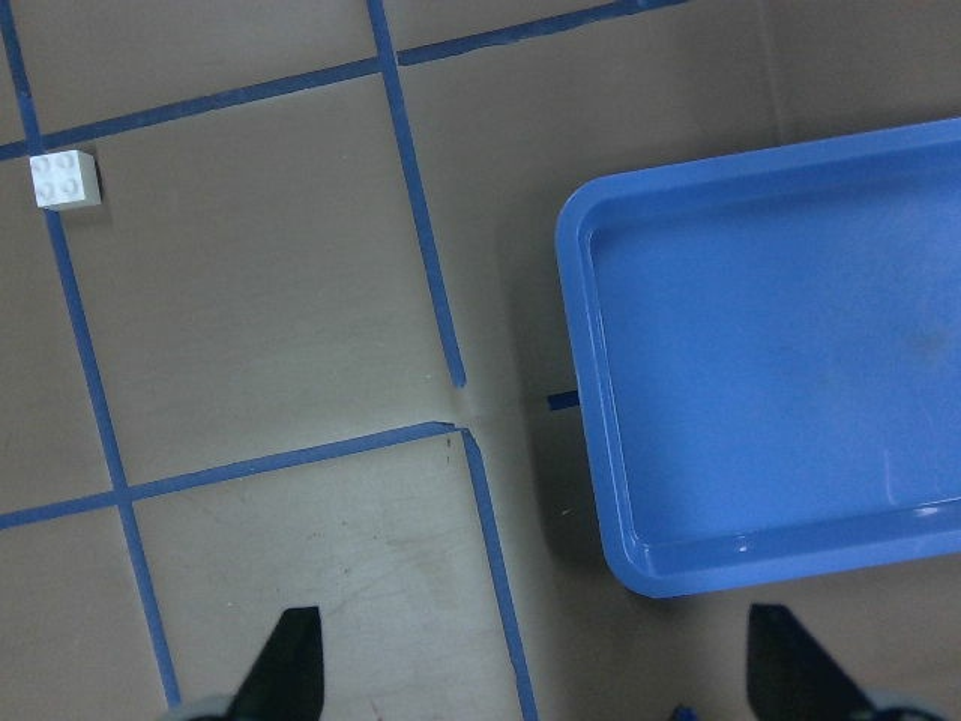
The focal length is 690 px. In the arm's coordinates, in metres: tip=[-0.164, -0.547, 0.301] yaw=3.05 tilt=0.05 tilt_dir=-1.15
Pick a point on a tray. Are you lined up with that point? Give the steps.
Tray: at (762, 301)
Where the gripper would land: (514, 419)
Error right in the picture ≈ 0.164 m
Error up in the picture ≈ 0.078 m
Picture right, in the arm's axes = (cos(yaw), sin(yaw)) = (cos(3.05), sin(3.05)) = (-0.996, 0.091)
Picture up, in the arm's axes = (-sin(yaw), cos(yaw)) = (-0.091, -0.996)
Move = error right × picture right + error up × picture up = 0.164 × (-0.996, 0.091) + 0.078 × (-0.091, -0.996) = (-0.170, -0.063) m
Target = tip + move = (-0.164, -0.547) + (-0.170, -0.063) = (-0.334, -0.610) m
Length of the move = √((-0.170)² + (-0.063)²) = 0.181 m
Lined up (within 0.02 m)? 0.181 ≥ 0.02, so no
